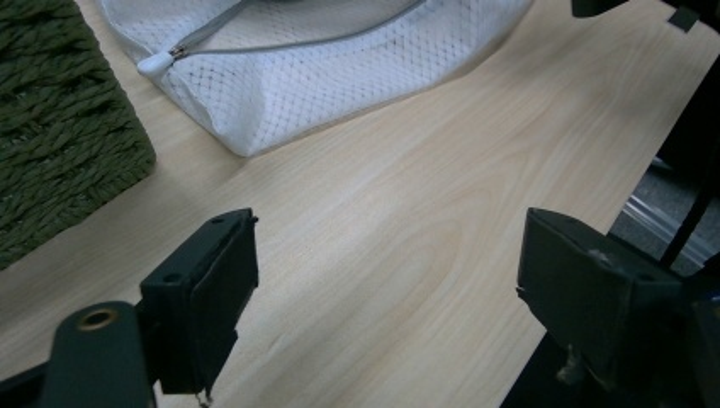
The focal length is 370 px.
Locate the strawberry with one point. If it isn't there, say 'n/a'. n/a
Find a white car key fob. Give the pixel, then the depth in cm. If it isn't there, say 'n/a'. n/a
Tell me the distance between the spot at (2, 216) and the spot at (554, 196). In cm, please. 26.0 cm
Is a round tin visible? no
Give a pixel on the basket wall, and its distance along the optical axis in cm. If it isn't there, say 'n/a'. (60, 128), 13.3 cm
